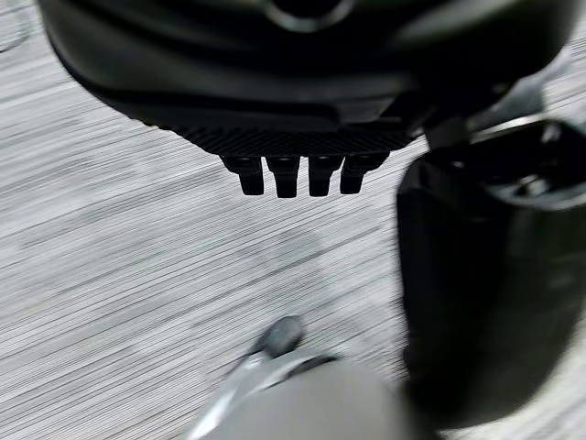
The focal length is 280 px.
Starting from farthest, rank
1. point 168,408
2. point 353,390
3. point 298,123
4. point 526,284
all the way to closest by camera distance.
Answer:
point 168,408, point 353,390, point 526,284, point 298,123

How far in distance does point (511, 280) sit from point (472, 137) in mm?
55

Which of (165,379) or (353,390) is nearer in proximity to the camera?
(353,390)

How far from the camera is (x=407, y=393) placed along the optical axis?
154mm

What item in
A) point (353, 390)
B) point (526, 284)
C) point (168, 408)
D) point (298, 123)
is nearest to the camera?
point (298, 123)

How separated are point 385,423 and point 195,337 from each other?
50.9cm

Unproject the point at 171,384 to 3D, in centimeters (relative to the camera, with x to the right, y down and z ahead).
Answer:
(-26.1, 30.1, 54.3)

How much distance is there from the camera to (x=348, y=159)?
0.18 metres

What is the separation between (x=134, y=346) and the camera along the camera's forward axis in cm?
54.9

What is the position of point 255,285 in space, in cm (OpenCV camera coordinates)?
(-11.0, 12.1, 60.1)

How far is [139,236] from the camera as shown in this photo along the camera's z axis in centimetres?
59.1

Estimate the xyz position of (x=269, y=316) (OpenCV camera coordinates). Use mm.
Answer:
(-77, 184, 590)

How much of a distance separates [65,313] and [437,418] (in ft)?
2.22

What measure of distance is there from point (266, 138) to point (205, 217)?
1.924 ft

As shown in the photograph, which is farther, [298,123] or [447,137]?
[447,137]

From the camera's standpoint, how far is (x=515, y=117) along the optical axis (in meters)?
0.10

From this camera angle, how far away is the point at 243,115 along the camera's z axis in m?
0.06

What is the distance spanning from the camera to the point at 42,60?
25.43 inches

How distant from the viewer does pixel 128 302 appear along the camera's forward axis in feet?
1.85

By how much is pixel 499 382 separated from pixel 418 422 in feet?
0.16

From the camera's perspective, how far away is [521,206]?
0.308ft

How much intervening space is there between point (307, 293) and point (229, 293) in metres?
0.17

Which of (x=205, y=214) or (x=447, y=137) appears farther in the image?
(x=205, y=214)
